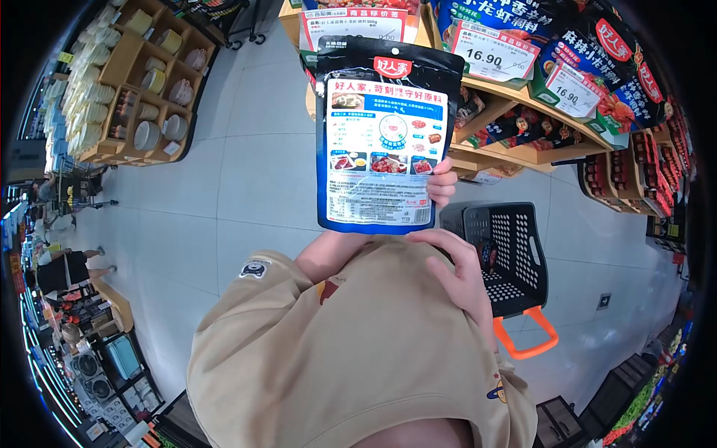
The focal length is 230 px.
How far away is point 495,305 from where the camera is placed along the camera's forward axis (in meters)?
0.82

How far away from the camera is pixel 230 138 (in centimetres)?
146.6

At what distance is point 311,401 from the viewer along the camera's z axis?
131 mm

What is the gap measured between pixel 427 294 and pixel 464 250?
0.08m

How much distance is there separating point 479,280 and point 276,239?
1.48m

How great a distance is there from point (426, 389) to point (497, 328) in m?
0.70

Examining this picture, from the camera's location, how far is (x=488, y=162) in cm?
89.6

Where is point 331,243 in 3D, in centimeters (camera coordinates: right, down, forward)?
(-3.8, 1.6, 35.5)

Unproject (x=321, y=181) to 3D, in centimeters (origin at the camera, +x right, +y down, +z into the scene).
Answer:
(-4.3, -6.6, 29.0)

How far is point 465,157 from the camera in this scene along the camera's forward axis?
0.94 metres

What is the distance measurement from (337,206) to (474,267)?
18.5 cm

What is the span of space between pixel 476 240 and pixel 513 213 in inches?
14.41

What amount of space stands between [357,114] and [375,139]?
38 mm

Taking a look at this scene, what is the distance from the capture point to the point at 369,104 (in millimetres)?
244

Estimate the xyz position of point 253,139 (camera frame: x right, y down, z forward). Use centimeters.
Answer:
(-75.1, -68.9, 147.0)

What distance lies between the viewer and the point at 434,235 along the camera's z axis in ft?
0.85

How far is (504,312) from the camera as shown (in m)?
0.74

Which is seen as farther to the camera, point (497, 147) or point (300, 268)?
point (497, 147)

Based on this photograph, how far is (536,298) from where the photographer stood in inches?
29.14
